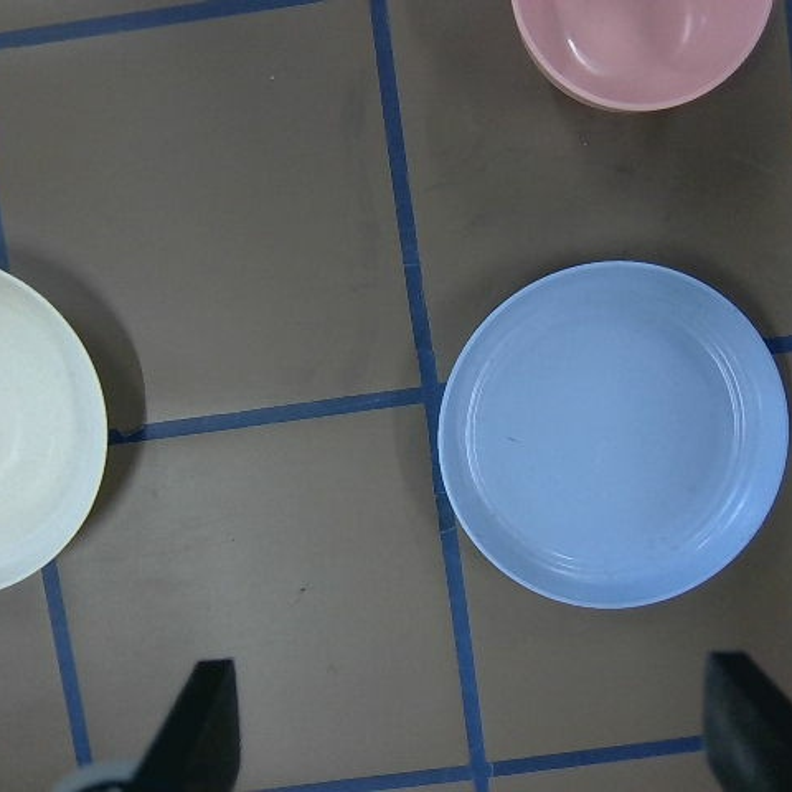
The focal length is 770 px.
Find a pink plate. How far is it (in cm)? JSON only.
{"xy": [612, 53], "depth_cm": 43.8}
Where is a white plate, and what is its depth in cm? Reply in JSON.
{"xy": [612, 421], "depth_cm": 45.8}
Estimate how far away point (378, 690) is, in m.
0.481
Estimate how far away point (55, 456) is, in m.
0.464
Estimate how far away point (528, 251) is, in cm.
45.8
